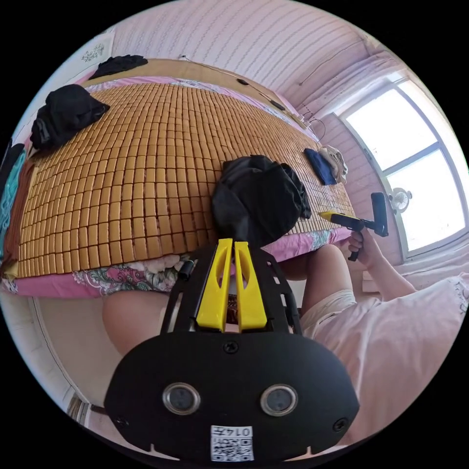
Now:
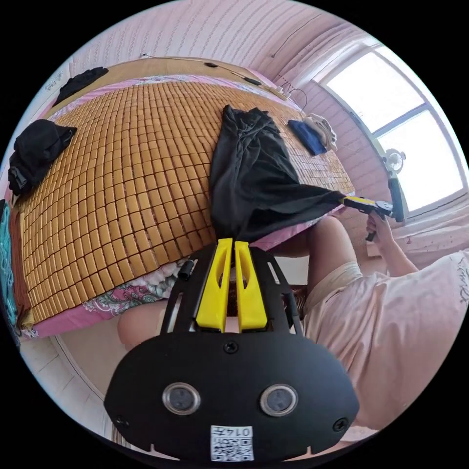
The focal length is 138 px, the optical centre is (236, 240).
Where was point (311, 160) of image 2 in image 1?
[321, 189]
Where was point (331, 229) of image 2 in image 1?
[332, 257]
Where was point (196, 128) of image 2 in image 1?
[221, 137]
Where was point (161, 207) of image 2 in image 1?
[177, 200]
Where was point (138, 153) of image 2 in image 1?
[165, 146]
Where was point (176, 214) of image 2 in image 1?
[189, 209]
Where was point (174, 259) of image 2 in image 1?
[178, 251]
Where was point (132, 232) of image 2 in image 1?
[142, 216]
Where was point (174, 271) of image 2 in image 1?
[176, 264]
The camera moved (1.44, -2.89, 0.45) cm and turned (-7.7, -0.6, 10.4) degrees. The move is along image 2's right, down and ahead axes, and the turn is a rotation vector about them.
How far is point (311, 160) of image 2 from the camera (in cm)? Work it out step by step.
Match in image 1: (321, 189)
Lens distortion: too large to triangulate
Estimated depth ≈ 60.1 cm
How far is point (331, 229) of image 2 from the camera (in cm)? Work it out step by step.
Match in image 1: (332, 257)
Lens distortion: too large to triangulate
Estimated depth ≈ 48.1 cm
